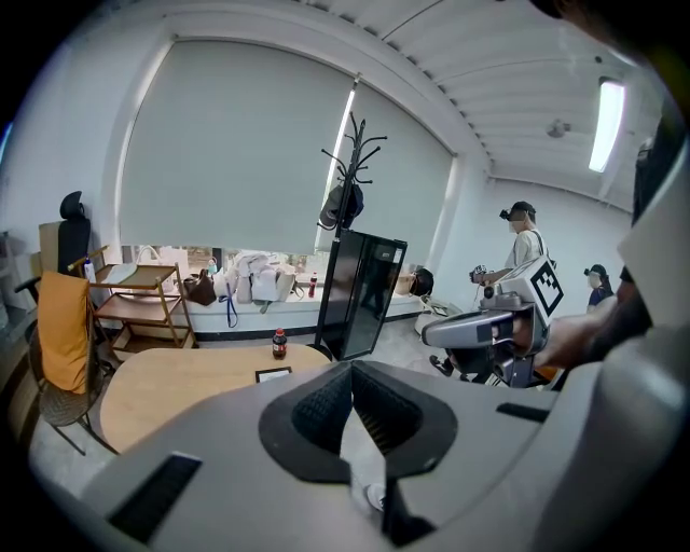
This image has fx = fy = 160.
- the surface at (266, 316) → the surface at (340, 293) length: 0.65 m
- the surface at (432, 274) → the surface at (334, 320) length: 1.72 m
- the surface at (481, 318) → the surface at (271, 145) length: 1.52 m
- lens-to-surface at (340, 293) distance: 1.20 m
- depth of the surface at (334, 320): 1.28 m
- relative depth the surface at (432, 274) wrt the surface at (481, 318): 2.10 m
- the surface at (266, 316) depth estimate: 1.25 m
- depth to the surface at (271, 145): 0.96 m
